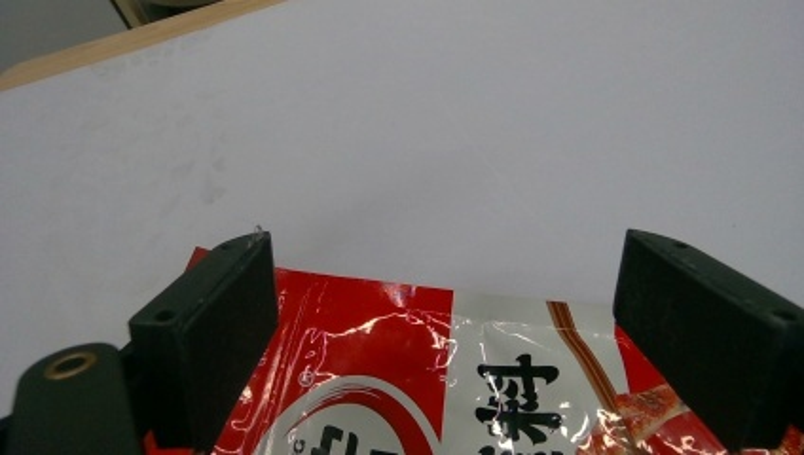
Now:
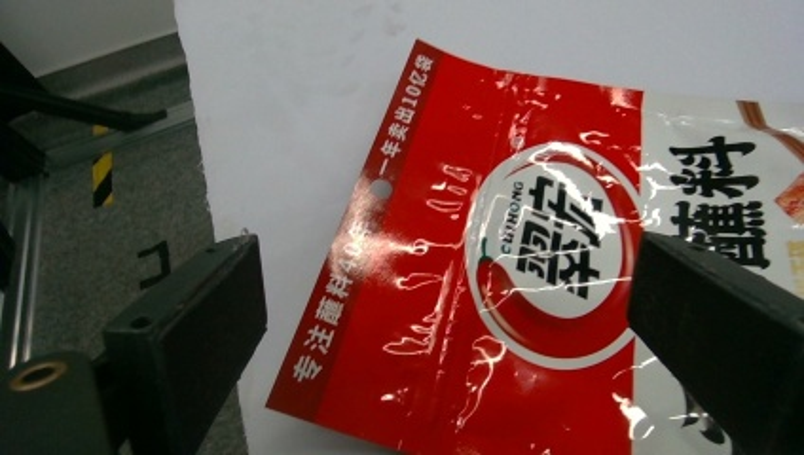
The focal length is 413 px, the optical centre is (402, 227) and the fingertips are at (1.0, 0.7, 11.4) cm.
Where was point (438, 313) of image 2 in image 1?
out of view
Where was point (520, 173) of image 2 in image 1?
[304, 425]
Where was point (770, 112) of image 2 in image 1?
[578, 315]
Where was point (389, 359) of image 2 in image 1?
out of view
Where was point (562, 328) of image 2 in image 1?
out of view
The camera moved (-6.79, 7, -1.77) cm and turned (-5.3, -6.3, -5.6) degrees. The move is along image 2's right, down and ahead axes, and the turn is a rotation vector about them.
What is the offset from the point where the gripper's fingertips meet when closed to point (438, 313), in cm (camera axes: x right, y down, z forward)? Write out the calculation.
Same point in image 1: out of view, so can't triangulate
Depth ~ 13.4 cm
Right of the camera = (x - centre x) * depth / focal length = (438 - 402) * 13.4 / 413 = 1.2 cm
Down from the camera = (y - centre y) * depth / focal length = (313 - 227) * 13.4 / 413 = 2.8 cm
Offset = (right, down, depth) - fingertips = (1.2, 2.8, 13.4) - (1.0, 0.7, 11.4) = (0.2, 2.1, 2.0) cm
Between the fingers? no
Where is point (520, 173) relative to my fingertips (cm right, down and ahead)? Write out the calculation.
Same point in image 1: (304, 425)
Lens distortion: small
Corrected for the turn = (304, 425) rotated by (5.3, 6.3, 5.6) degrees = (338, 369)
Shift in y = 369 - 173 = 196 px
Pixels from centre = 369 - 227 = 142 px
Depth = (focal length * move down - pixels from centre * move ahead) / shift = (413 * 7 - 142 * (-1.77)) / 196 = (2891 - (-251.34)) / 196 = 3142.34 / 196 = 16.0 cm
Right of the camera = (x - centre x) * depth / focal length = (520 - 402) * 16.0 / 413 = 4.6 cm
Down from the camera = (y - centre y) * depth / focal length = (173 - 227) * 16.0 / 413 = -2.1 cm
Offset = (right, down, depth) - fingertips = (4.6, -2.1, 16.0) - (1.0, 0.7, 11.4) = (3.6, -2.8, 4.6) cm
Between the fingers? no
